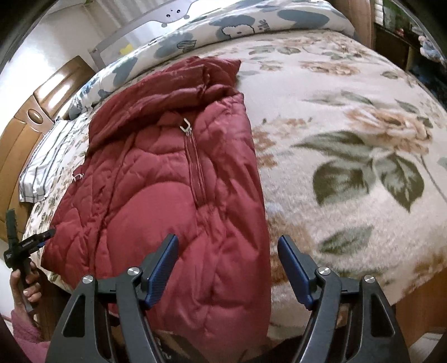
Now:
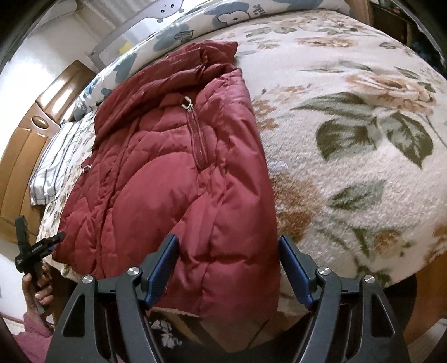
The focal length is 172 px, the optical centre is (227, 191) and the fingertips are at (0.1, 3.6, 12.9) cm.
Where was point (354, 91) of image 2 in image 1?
[354, 130]
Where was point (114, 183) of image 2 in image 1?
[109, 204]
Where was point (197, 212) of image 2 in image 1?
[197, 254]
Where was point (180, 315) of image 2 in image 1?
[173, 335]
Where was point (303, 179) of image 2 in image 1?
[296, 223]
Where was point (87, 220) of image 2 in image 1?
[79, 236]
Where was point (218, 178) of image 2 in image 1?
[218, 223]
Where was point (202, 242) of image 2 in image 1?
[204, 287]
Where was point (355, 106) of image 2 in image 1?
[353, 146]
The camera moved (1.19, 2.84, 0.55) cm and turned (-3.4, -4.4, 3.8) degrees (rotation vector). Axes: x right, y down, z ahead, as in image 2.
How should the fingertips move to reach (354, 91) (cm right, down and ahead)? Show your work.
Match in image 1: (354, 130)
Lens distortion: too large to triangulate
Depth by eye ≈ 15.7 cm
Right of the camera ≈ 17.6 cm
Down from the camera ≈ -13.7 cm
Offset = (right, down, depth) − fingertips = (17.6, -13.7, 15.7) − (0.1, 3.6, 12.9) = (17.5, -17.3, 2.8) cm
Is that point where the fingertips would close? no
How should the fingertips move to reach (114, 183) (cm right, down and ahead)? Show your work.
Match in image 1: (109, 204)
Lens distortion: too large to triangulate
Depth by eye ≈ 22.5 cm
Right of the camera ≈ -17.3 cm
Down from the camera ≈ -1.2 cm
Offset = (right, down, depth) − fingertips = (-17.3, -1.2, 22.5) − (0.1, 3.6, 12.9) = (-17.4, -4.8, 9.6) cm
Is that point where the fingertips would close? no
